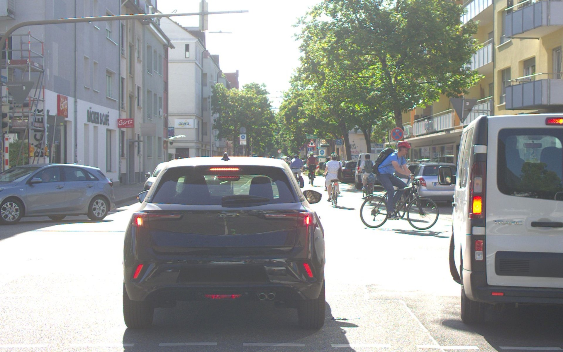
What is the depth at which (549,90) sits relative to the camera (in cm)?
3594

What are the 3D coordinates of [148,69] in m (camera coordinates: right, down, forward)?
(-7.85, -6.12, 60.36)

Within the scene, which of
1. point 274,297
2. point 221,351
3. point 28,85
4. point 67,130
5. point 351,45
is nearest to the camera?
point 221,351

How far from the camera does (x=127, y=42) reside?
50.9 meters

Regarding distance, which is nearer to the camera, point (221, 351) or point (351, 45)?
point (221, 351)

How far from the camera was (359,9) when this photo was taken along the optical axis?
1695 inches

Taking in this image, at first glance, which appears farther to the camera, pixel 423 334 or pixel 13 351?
pixel 423 334

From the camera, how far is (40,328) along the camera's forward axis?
9124 mm

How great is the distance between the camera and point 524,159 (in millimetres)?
11435

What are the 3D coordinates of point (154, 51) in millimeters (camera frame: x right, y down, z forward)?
(-7749, -7468, 62284)

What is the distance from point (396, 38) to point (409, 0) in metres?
4.20

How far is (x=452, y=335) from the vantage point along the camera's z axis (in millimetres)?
8788

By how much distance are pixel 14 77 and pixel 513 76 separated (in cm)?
2397

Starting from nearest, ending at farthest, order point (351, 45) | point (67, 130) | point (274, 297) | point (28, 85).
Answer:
point (274, 297) < point (28, 85) < point (67, 130) < point (351, 45)

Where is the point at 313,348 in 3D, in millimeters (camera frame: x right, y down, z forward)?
(279, 1422, 8196)

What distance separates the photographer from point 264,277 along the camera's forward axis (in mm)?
8184

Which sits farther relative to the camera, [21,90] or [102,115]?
[102,115]

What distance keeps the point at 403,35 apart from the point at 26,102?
15.9m

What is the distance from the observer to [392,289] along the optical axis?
11830mm

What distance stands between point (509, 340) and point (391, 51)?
33487 millimetres

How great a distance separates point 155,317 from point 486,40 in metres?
39.4

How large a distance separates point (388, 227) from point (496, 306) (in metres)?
13.4

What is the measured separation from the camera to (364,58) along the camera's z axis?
141ft
